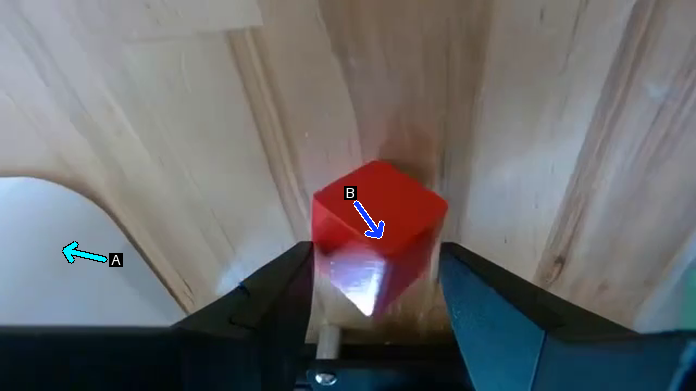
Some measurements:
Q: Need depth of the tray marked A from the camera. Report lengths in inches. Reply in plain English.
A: About 5.0 inches.
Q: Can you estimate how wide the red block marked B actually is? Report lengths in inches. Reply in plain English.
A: 1.5 inches
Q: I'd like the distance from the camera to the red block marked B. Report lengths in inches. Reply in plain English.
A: I'd say 3.6 inches.
